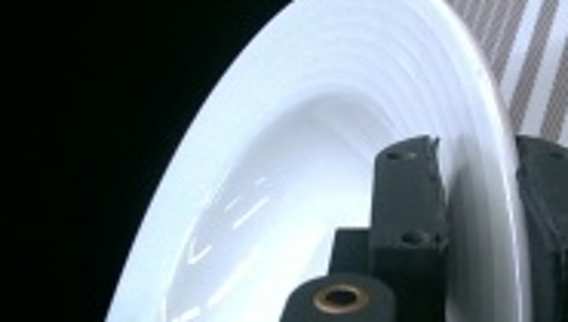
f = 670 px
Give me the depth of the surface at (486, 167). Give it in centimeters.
9.2 cm
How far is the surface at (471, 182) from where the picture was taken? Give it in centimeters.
9.5 cm
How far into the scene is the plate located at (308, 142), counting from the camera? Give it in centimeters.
20.5 cm
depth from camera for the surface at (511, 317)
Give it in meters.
0.078 m
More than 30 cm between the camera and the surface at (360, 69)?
No
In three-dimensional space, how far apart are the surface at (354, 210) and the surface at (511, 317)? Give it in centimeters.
11.2 cm
